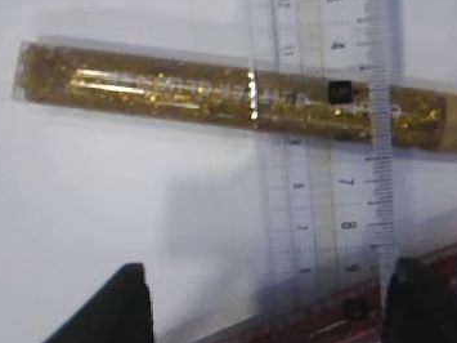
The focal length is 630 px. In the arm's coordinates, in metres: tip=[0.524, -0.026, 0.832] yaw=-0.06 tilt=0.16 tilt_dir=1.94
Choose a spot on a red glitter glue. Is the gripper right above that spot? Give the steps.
Red glitter glue: at (328, 330)
Going straight down, the gripper lands at: (273, 206)
Gap right in the image ~ 0.014 m
Gap up in the image ~ -0.025 m
Image right, in the arm's axes = (cos(yaw), sin(yaw)) = (cos(-0.06), sin(-0.06)) = (0.998, -0.060)
Image up, in the arm's axes = (-sin(yaw), cos(yaw)) = (0.060, 0.998)
Move = gap right * image right + gap up * image up = 0.014 * (0.998, -0.060) + (-0.025) * (0.060, 0.998) = (0.012, -0.026) m
Target = tip + move = (0.524, -0.026) + (0.012, -0.026) = (0.536, -0.052) m
Length of the move = sqrt(0.012**2 + (-0.026)**2) = 0.029 m
Lined up (within 0.02 m)? 0.029 >= 0.02, so no
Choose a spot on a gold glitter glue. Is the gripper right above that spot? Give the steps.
Gold glitter glue: at (295, 101)
Going straight down, the gripper lands at: (273, 206)
Gap right in the image ~ 0.005 m
Gap up in the image ~ 0.028 m
Image right, in the arm's axes = (cos(yaw), sin(yaw)) = (cos(-0.06), sin(-0.06)) = (0.998, -0.060)
Image up, in the arm's axes = (-sin(yaw), cos(yaw)) = (0.060, 0.998)
Move = gap right * image right + gap up * image up = 0.005 * (0.998, -0.060) + 0.028 * (0.060, 0.998) = (0.007, 0.028) m
Target = tip + move = (0.524, -0.026) + (0.007, 0.028) = (0.531, 0.002) m
Length of the move = sqrt(0.007**2 + 0.028**2) = 0.029 m
Lined up (within 0.02 m)? 0.029 >= 0.02, so no
